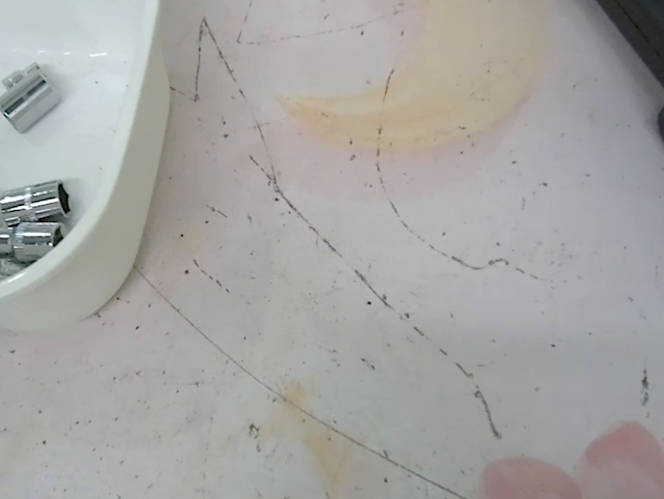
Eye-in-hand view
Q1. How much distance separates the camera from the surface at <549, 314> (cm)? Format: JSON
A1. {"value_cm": 24.4}

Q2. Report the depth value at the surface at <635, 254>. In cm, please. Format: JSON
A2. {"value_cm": 25.5}

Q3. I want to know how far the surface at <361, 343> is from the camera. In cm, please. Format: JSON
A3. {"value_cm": 23.8}

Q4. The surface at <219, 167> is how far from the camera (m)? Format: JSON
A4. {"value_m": 0.271}

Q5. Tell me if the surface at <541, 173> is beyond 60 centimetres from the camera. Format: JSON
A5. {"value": false}

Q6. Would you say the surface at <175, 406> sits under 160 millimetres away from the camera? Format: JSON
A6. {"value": false}

